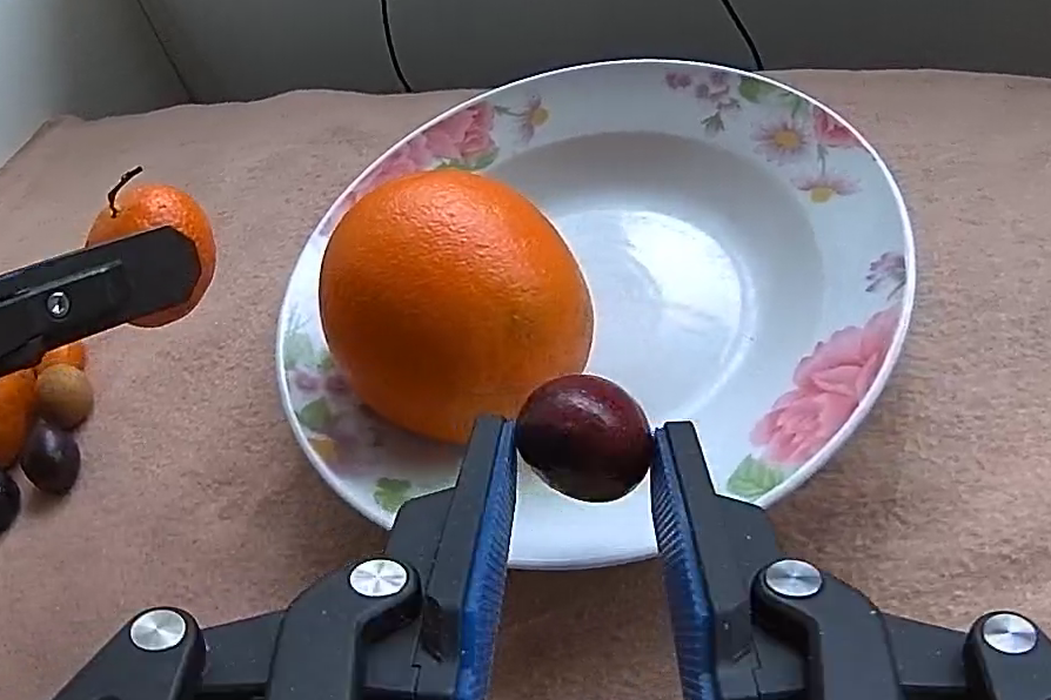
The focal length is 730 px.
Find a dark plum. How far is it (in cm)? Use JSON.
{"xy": [583, 453], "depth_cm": 11.3}
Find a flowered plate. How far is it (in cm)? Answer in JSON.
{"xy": [854, 222], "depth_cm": 18.8}
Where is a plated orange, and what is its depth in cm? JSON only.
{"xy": [454, 304], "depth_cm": 15.3}
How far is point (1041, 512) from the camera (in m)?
0.142
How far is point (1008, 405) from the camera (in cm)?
16.7
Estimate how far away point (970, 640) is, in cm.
6.6
